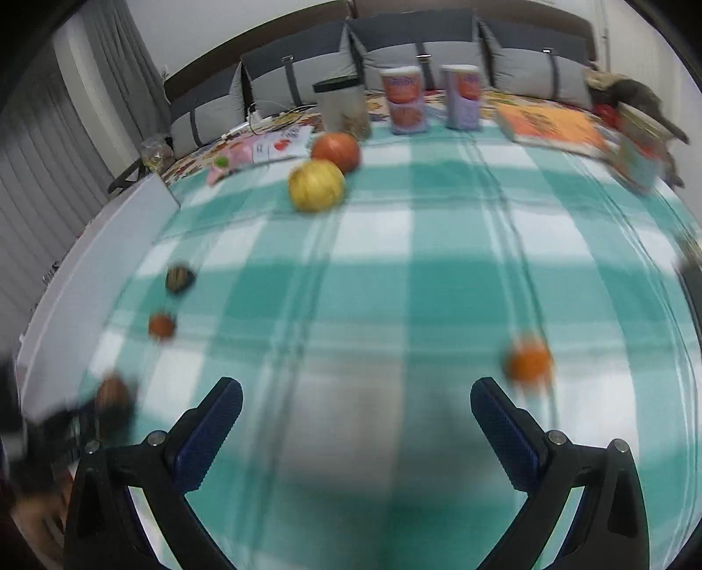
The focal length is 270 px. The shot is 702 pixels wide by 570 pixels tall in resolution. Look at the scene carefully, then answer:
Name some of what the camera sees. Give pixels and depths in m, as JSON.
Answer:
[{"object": "yellow apple", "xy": [316, 185], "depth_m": 0.254}, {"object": "orange book", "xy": [553, 125], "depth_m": 0.294}, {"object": "jar", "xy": [342, 108], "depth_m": 0.357}, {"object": "small orange fruit", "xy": [529, 362], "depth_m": 0.128}]

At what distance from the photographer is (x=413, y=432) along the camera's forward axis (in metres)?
0.142

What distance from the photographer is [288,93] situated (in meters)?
0.937

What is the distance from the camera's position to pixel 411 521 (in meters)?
0.110

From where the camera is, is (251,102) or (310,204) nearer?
(310,204)

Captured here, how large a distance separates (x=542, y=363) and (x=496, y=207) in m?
0.175

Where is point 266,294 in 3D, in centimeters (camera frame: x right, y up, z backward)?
(-7.9, 0.6, -23.3)

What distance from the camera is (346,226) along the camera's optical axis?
263 millimetres

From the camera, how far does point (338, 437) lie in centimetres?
15.0

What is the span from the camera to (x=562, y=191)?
0.231m

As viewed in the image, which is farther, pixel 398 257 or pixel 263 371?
pixel 398 257

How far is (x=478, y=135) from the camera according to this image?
0.343 metres

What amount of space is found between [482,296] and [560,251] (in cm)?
9.9

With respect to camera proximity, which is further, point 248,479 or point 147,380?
point 147,380

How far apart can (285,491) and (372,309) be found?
0.141 m

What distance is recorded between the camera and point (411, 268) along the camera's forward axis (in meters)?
0.213

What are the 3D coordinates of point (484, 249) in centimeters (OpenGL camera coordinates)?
(10.9, 4.4, -20.8)

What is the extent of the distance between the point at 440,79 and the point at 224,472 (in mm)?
1315
